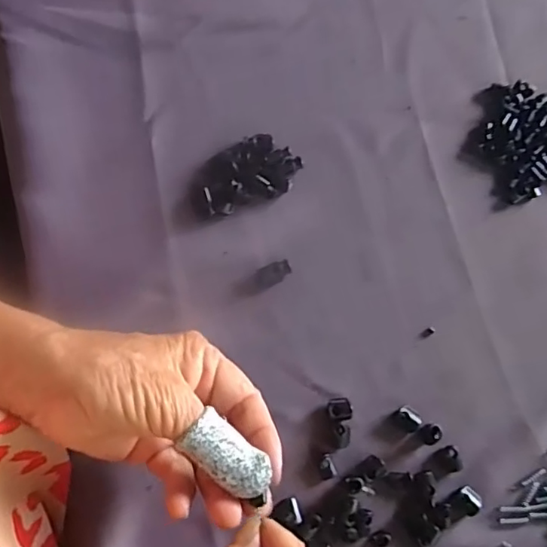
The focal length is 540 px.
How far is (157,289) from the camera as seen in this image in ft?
1.119

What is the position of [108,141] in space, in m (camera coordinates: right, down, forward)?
(-0.109, -0.088, 0.361)

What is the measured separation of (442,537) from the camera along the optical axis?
1.019 feet

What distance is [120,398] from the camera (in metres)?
0.239

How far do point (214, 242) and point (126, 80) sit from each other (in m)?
0.130

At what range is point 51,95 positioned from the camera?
36.5cm

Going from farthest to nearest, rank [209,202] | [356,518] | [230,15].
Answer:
[230,15], [209,202], [356,518]

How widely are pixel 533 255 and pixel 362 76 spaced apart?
17.0 centimetres

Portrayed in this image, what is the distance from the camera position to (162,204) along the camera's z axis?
352 millimetres

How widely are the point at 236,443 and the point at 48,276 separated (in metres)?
0.165

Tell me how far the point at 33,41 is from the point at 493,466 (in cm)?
40.8

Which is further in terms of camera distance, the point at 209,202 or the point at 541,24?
the point at 541,24

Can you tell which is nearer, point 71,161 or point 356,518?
point 356,518

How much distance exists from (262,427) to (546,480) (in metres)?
0.181

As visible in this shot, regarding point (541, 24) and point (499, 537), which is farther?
point (541, 24)

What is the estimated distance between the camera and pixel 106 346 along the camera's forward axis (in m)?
0.250

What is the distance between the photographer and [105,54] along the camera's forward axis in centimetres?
37.6

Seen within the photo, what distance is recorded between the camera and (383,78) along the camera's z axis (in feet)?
1.271

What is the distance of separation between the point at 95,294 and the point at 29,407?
0.323ft

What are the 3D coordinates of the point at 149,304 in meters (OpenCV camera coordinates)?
(-0.077, 0.019, 0.339)

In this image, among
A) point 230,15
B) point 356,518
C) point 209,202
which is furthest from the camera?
point 230,15

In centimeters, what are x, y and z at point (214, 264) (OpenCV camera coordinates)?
(-3.8, -0.6, 34.4)

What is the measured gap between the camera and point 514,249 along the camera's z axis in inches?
14.02
